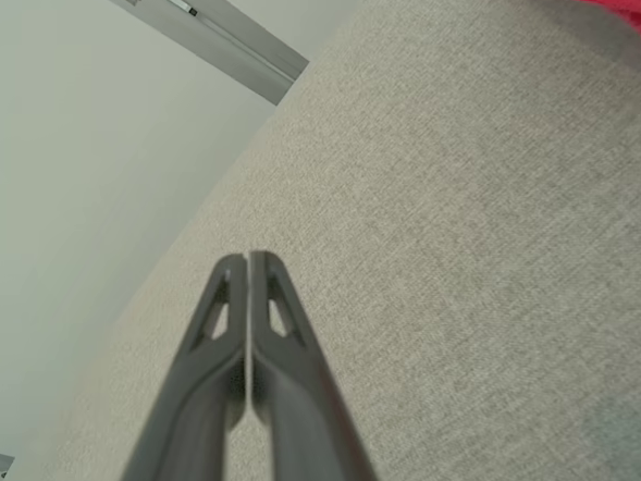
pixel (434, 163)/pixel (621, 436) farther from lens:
pixel (434, 163)
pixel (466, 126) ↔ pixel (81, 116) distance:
59 centimeters
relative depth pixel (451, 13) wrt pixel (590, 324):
11 centimeters
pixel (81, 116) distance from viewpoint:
67 centimeters
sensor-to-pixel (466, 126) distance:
23 centimeters
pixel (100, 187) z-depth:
74 centimeters
